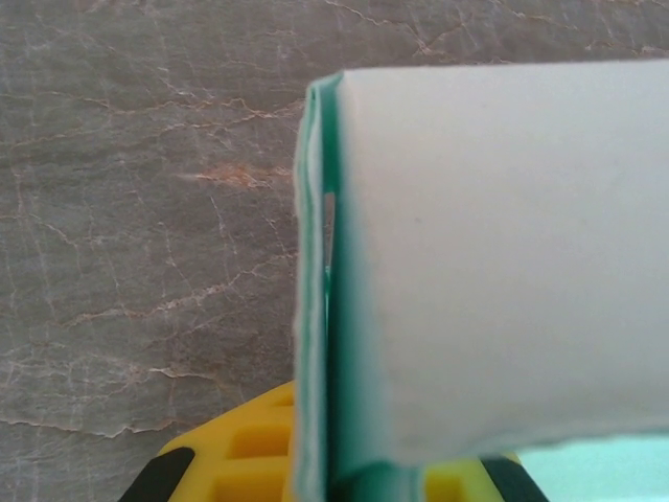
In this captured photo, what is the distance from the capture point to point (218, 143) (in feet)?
0.590

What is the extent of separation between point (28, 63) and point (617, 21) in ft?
1.132

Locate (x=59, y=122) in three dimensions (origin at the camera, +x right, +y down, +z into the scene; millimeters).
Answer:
(-108, -51, 162)

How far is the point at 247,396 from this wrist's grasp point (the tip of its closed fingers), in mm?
81

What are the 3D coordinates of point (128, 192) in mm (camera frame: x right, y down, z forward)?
(-81, -24, 165)

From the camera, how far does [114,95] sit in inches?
6.71

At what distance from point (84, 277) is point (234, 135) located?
0.085 meters

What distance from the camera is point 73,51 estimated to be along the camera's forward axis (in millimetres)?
169

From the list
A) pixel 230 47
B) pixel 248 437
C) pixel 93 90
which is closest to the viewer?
pixel 248 437

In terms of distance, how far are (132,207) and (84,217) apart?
18mm

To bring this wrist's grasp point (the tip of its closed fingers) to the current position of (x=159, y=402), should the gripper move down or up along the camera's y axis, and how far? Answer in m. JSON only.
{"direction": "down", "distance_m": 0.022}

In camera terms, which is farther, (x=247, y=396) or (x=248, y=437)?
(x=247, y=396)

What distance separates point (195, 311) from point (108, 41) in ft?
0.398

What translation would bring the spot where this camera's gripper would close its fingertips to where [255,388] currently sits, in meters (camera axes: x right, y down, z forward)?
(-0.031, 0.020, 0.071)

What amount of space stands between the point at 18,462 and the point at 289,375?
0.096 metres

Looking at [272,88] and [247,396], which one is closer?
[247,396]

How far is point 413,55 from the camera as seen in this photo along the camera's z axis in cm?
21.9

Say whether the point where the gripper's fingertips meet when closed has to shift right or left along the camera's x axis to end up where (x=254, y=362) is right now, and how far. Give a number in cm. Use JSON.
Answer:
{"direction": "left", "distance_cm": 3.2}

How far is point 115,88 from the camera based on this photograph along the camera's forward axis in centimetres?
17.1

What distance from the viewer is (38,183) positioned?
156 mm

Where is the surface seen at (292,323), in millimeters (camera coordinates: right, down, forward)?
(-16, 30, 174)

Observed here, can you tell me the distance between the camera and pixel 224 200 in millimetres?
176

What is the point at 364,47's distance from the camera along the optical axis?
212mm

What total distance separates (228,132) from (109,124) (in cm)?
4.8

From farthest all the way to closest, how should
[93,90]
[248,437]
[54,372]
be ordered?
[93,90]
[54,372]
[248,437]

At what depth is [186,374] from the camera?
6.24 inches

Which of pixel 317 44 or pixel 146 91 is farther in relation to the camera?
pixel 317 44
